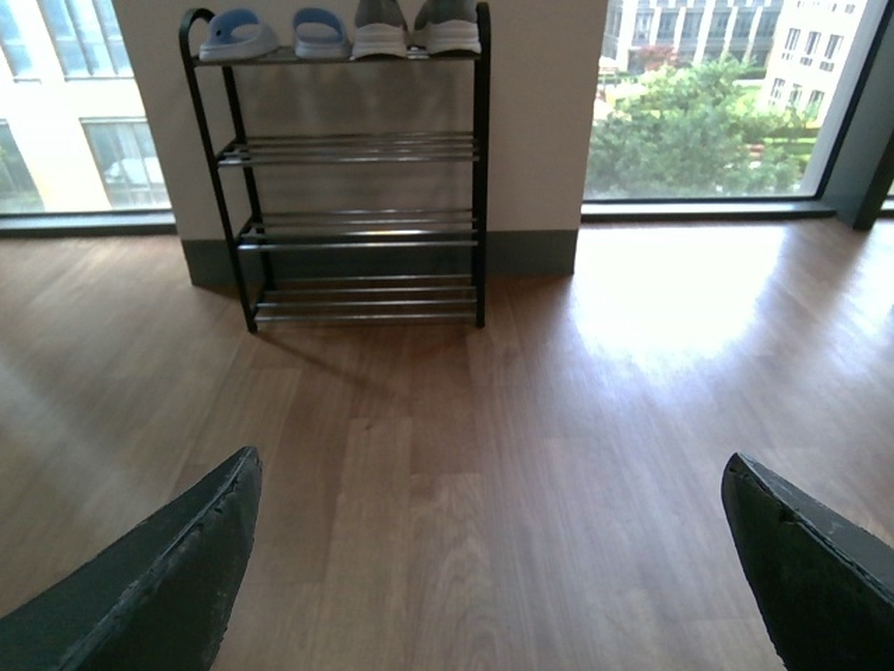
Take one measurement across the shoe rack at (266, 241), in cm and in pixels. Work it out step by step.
Actual size ≈ 51.4 cm
Edge pixels: (209, 170), (486, 165)
Size in pixels = √((486 - 209)² + (170 - 165)²) = 277 px
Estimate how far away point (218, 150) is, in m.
1.146
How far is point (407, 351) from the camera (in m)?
1.080
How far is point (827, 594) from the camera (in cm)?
7.5
